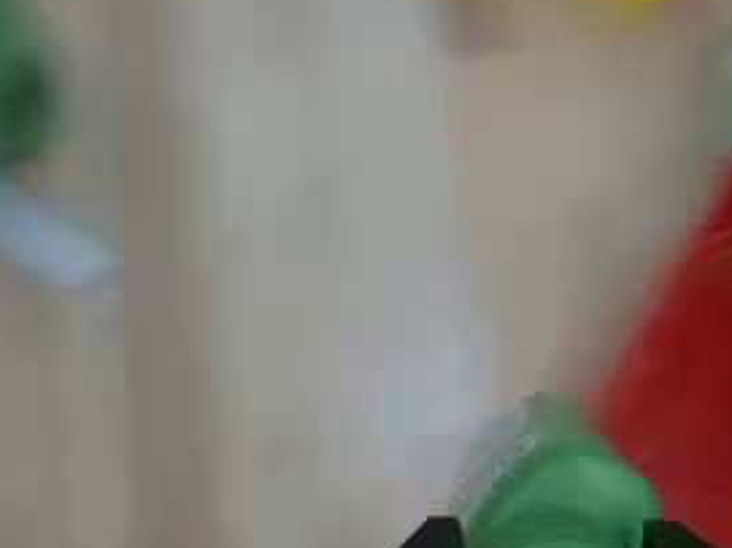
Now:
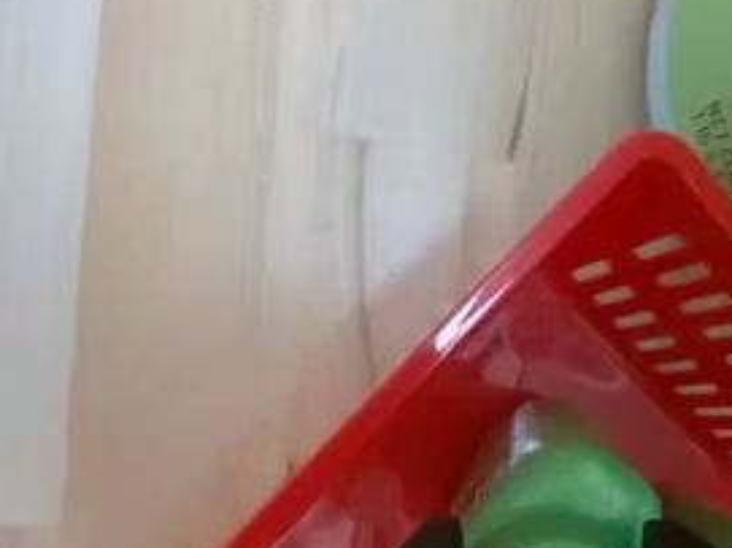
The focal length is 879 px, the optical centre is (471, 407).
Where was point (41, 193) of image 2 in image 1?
[447, 261]
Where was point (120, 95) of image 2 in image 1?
[472, 208]
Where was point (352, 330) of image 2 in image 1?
[609, 301]
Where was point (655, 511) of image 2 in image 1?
on the gripper
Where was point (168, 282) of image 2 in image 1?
[515, 293]
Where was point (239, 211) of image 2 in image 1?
[539, 252]
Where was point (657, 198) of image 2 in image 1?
out of view
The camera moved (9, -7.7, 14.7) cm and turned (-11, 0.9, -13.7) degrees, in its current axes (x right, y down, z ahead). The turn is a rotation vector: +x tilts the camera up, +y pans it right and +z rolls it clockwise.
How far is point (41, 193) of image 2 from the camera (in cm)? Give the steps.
Same point in image 1: (447, 261)
Lens distortion: small
With the camera's turn undone = (447, 261) rotated by (11, -0.9, 13.7) degrees = (490, 78)
Shift in x = 490 − 41 = 449 px
Pixels from centre = 490 − 471 = 19 px
Depth = (focal length × move right − pixels from centre × move ahead) / shift = (879 × 9 − 19 × 14.7) / 449 = (7911 − 279.3) / 449 = 7631.7 / 449 = 17.0 cm
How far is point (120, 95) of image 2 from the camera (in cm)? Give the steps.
Same point in image 1: (472, 208)
Lens distortion: small
With the camera's turn undone = (472, 208) rotated by (11, -0.9, 13.7) degrees = (529, 27)
Shift in x = 529 − 120 = 409 px
Pixels from centre = 529 − 471 = 58 px
Depth = (focal length × move right − pixels from centre × move ahead) / shift = (879 × 9 − 58 × 14.7) / 409 = (7911 − 852.6) / 409 = 7058.4 / 409 = 17.3 cm
